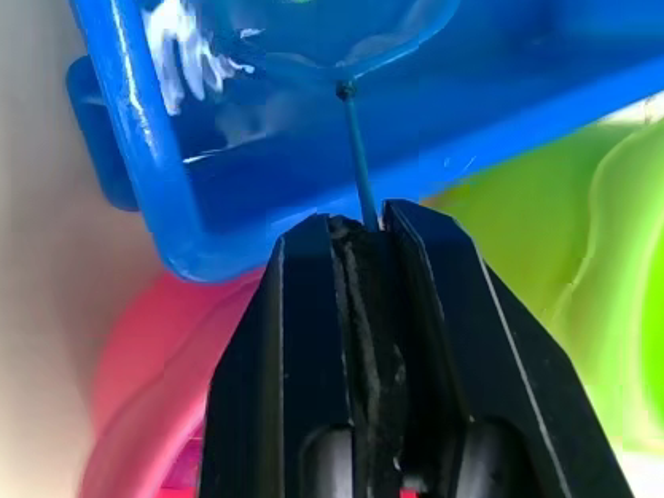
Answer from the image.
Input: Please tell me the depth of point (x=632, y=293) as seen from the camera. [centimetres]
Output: From where the picture was taken, point (x=632, y=293) is about 16 centimeters away.
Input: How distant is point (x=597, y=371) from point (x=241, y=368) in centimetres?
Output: distance from point (x=241, y=368) to point (x=597, y=371) is roughly 13 centimeters
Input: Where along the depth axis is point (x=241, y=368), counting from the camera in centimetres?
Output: The estimated depth of point (x=241, y=368) from the camera is 6 centimeters.
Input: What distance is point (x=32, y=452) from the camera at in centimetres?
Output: Point (x=32, y=452) appears at a camera distance of 18 centimeters.
